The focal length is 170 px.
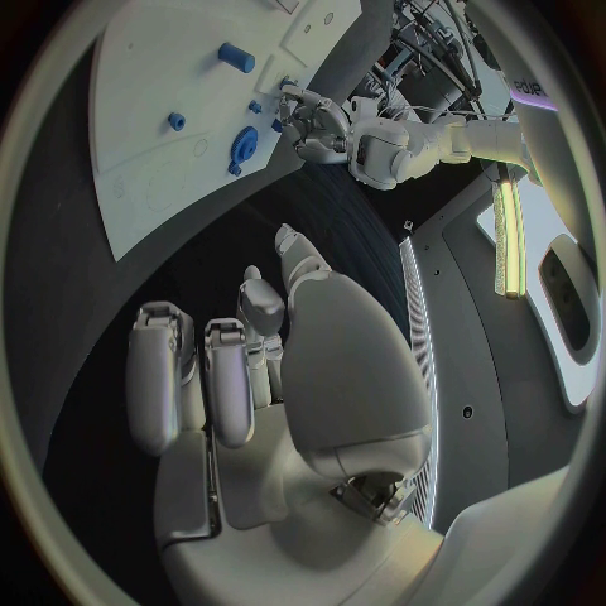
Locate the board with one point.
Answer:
[150, 153]

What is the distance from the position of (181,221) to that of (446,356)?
177.3 centimetres

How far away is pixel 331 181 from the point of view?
1878mm

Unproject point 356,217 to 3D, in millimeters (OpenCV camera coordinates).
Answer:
(707, -816, 1882)

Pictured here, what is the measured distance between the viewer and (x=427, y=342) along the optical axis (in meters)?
1.340

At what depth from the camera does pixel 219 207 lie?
345 mm

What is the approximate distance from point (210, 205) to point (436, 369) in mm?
1701

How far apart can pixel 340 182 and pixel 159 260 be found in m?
2.345

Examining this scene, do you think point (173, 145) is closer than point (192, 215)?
Yes

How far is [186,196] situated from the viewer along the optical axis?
20.9cm

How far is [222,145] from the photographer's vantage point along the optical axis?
0.206 m

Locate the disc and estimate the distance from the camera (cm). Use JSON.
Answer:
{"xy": [244, 145], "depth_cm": 23.4}

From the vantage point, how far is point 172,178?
0.530 ft

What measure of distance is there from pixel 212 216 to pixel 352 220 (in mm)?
1749

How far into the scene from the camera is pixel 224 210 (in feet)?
1.231

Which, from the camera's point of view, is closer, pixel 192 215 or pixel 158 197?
pixel 158 197

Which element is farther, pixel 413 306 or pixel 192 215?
pixel 413 306

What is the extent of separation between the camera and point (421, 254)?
2126 mm

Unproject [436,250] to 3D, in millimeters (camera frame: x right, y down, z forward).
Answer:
(1925, -578, 1865)
